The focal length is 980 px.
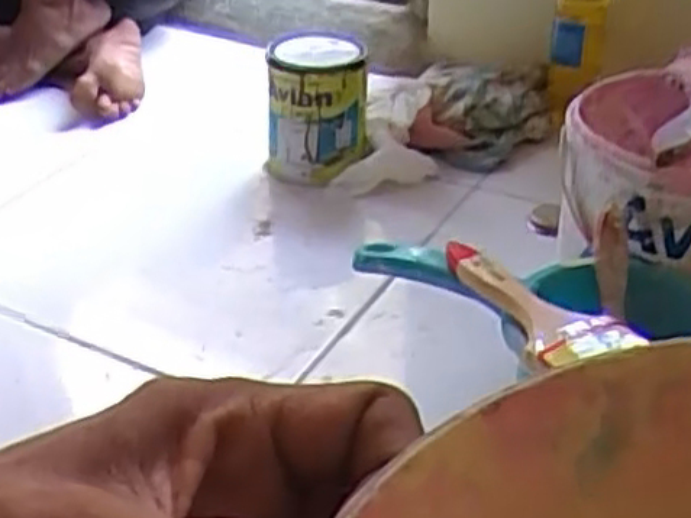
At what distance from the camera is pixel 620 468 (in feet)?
0.64

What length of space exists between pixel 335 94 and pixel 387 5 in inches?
14.48

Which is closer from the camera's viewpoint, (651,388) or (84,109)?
(651,388)

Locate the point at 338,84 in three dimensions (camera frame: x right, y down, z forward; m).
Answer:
(-0.007, -0.166, 0.932)

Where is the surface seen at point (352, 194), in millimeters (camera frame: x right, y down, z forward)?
(7, -65, 984)

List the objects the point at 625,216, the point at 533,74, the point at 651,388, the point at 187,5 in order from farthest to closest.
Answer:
the point at 187,5 → the point at 533,74 → the point at 625,216 → the point at 651,388

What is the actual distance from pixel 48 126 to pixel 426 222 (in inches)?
19.55

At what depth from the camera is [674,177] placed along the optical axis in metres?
0.61

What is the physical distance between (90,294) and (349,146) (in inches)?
17.38

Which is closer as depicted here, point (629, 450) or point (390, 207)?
point (629, 450)

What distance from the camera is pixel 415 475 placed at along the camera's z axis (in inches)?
6.59

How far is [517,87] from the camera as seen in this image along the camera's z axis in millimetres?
1099

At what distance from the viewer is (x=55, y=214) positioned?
1208 mm

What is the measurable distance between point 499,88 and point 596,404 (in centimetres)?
92.3

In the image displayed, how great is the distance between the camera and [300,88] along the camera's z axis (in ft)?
3.15

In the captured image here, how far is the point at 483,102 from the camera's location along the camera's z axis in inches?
41.00

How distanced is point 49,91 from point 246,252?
0.38m

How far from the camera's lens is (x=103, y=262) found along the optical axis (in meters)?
1.19

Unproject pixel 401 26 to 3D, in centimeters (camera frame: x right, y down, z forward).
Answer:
(7.3, -30.3, 128.2)

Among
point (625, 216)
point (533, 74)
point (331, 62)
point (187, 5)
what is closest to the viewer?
point (625, 216)

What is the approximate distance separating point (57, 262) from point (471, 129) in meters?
0.58

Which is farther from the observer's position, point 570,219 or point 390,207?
point 390,207

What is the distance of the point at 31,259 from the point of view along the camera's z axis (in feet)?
4.20
